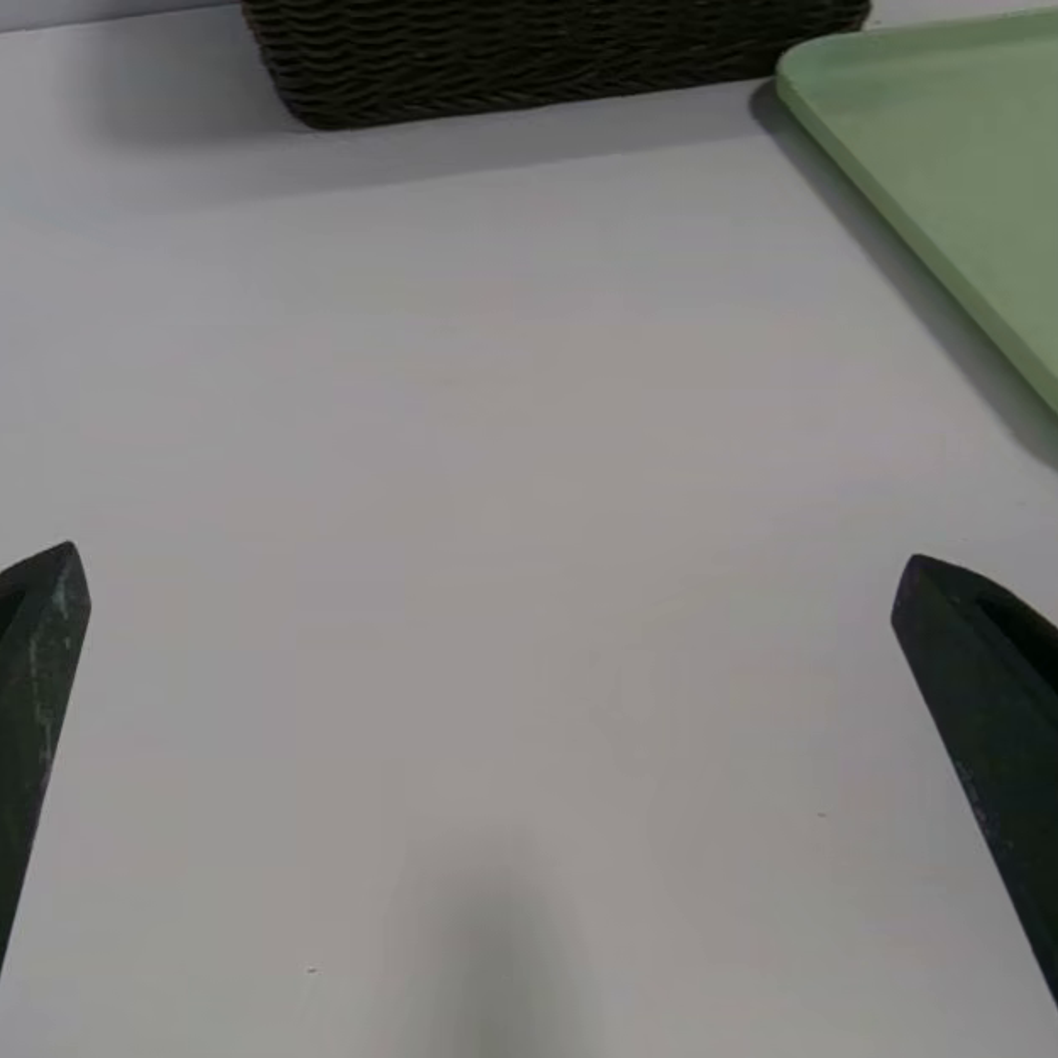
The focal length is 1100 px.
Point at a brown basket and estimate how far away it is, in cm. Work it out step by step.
Pixel: (378, 61)
Endpoints: (266, 64), (774, 64)
Span in the image = 774 - 266 = 508 px
Actual span ≈ 20.3 cm
Distance from the camera = focal length · actual span / span in the image = 1100 · 20.3 / 508 = 44.0 cm
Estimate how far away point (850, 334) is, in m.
0.319
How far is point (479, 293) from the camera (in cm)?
34.8
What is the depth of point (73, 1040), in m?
0.195
